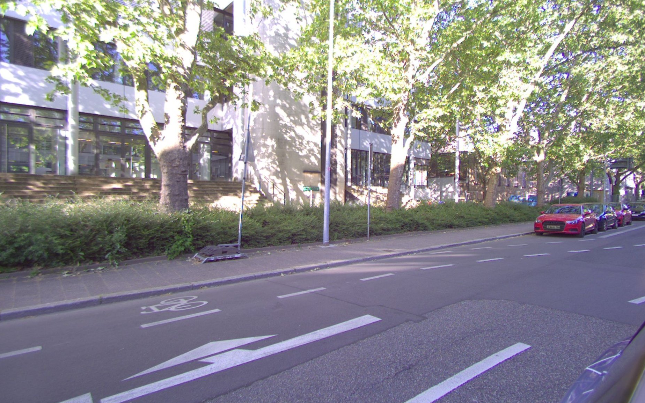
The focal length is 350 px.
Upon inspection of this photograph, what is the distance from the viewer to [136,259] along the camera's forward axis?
7.29 metres

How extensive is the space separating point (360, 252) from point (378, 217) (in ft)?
12.2

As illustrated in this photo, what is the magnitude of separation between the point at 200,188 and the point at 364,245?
9.10m

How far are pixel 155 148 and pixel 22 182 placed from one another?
7.61 m

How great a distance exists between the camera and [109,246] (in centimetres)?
731

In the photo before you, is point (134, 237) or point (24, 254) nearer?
point (24, 254)

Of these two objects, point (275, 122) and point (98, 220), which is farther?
point (275, 122)

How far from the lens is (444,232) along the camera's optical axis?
47.7 feet

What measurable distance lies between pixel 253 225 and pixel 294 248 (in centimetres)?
132

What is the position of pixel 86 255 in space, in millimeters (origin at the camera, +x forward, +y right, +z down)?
(6852, -4686, 1022)

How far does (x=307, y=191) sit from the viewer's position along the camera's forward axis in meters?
20.4

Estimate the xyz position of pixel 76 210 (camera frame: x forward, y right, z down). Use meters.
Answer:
(7.28, -5.20, 0.19)

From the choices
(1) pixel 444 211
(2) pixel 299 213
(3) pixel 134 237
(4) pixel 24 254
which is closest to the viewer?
(4) pixel 24 254

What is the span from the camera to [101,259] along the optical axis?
7.05 m

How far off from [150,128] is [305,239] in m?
5.07

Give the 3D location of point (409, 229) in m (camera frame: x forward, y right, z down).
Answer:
(13.89, 3.47, 1.07)

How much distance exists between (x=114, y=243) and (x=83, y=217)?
3.01 feet

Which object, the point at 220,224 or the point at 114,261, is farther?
the point at 220,224

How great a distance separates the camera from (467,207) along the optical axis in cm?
1869

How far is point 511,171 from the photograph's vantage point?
49.9 m

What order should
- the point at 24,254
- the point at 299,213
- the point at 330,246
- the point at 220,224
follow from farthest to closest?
the point at 299,213 > the point at 330,246 > the point at 220,224 > the point at 24,254

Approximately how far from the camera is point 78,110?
1712 cm

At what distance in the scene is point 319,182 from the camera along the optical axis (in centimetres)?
2103
